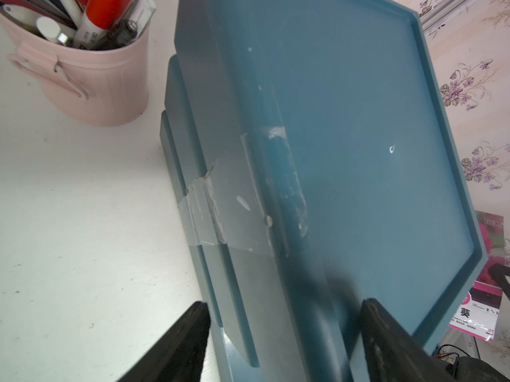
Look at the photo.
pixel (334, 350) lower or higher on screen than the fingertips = lower
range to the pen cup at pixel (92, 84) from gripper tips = 21.8 centimeters
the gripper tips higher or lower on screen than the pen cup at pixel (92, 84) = lower
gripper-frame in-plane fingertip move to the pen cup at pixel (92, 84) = 15.6 centimeters to the left and 8.1 centimeters up
